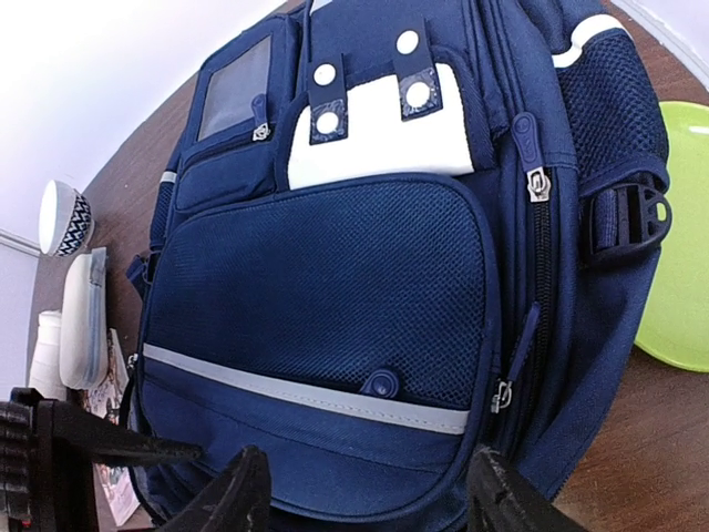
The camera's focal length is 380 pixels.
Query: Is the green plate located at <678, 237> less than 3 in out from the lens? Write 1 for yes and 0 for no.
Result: 0
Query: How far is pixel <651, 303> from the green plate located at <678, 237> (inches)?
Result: approximately 1.6 in
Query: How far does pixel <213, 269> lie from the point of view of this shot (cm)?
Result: approximately 21.5 cm
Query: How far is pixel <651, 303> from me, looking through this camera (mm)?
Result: approximately 148 mm
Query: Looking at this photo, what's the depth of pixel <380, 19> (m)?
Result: approximately 0.195 m
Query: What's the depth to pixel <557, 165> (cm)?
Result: approximately 13.6 cm
